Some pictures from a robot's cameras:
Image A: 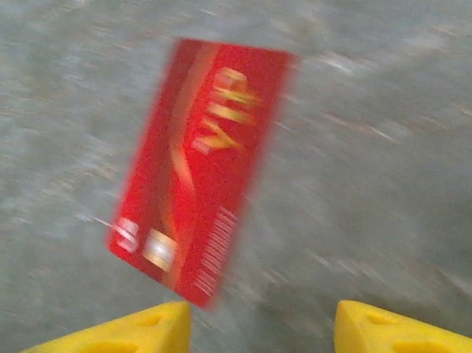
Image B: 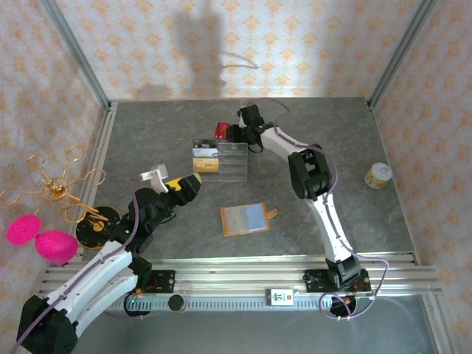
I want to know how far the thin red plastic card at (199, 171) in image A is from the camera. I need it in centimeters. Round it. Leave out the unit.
13

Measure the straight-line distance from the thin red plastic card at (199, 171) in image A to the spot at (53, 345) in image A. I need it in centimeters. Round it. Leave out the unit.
7

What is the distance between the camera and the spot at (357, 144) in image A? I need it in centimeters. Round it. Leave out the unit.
10

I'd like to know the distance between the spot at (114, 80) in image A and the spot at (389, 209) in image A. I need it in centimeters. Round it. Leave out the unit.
12

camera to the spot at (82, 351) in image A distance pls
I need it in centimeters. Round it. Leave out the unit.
7

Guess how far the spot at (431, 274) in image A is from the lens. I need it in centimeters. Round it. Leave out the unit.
8

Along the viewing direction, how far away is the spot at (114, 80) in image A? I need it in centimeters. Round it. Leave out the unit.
16

